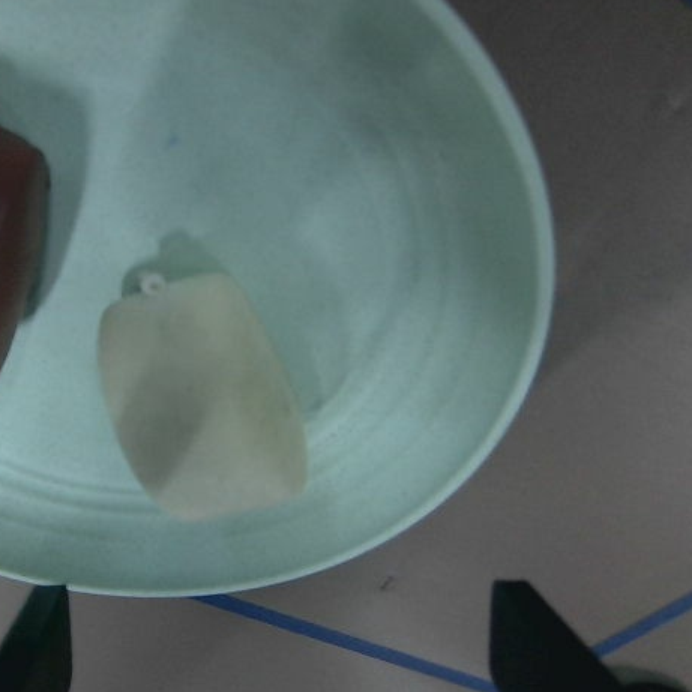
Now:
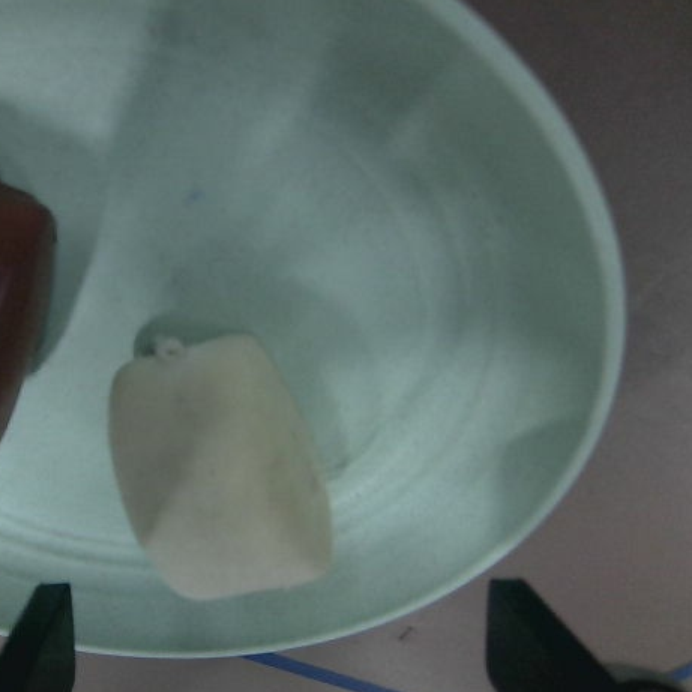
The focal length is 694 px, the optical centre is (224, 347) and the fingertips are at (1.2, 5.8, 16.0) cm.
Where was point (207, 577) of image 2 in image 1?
[189, 490]
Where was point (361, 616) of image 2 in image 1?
[337, 549]
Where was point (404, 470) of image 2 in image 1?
[373, 408]
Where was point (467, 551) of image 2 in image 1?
[432, 481]
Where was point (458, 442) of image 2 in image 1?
[420, 377]
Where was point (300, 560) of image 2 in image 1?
[273, 474]
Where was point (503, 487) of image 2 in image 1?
[462, 415]
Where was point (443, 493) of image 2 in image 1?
[409, 427]
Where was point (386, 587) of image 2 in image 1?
[360, 521]
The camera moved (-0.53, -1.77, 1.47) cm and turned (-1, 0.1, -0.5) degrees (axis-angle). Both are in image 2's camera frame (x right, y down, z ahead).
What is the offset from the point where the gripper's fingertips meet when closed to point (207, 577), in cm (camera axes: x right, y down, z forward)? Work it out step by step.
In image 1: (189, 490)
Lens distortion: small
With the camera's turn undone = (189, 490) rotated by (1, -0.1, 0.5) degrees = (187, 477)
Disparity in y = 477 - 577 = -100 px
Pixels from centre = 477 - 347 = 130 px
Depth = (focal length * move down - pixels from centre * move ahead) / disparity = (694 * (-1.77) - 130 * 1.47) / (-100) = (-1228.38 - 191.1) / (-100) = -1419.48 / (-100) = 14.2 cm
Right of the camera = (x - centre x) * depth / focal length = (207 - 224) * 14.2 / 694 = -0.3 cm
Down from the camera = (y - centre y) * depth / focal length = (577 - 347) * 14.2 / 694 = 4.7 cm
Offset = (right, down, depth) - fingertips = (-0.3, 4.7, 14.2) - (1.2, 5.8, 16.0) = (-1.5, -1.1, -1.8) cm
Is that point where the fingertips would close? maybe
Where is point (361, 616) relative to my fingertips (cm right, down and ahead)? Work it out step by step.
In image 1: (337, 549)
Lens distortion: small
With the camera's turn undone = (337, 549) rotated by (1, -0.1, 0.5) degrees = (333, 537)
Disparity in y = 537 - 616 = -79 px
Pixels from centre = 537 - 347 = 190 px
Depth = (focal length * move down - pixels from centre * move ahead) / disparity = (694 * (-1.77) - 190 * 1.47) / (-79) = (-1228.38 - 279.3) / (-79) = -1507.68 / (-79) = 19.1 cm
Right of the camera = (x - centre x) * depth / focal length = (361 - 224) * 19.1 / 694 = 3.8 cm
Down from the camera = (y - centre y) * depth / focal length = (616 - 347) * 19.1 / 694 = 7.4 cm
Offset = (right, down, depth) - fingertips = (3.8, 7.4, 19.1) - (1.2, 5.8, 16.0) = (2.6, 1.6, 3.1) cm
Is that point where the fingertips would close? no
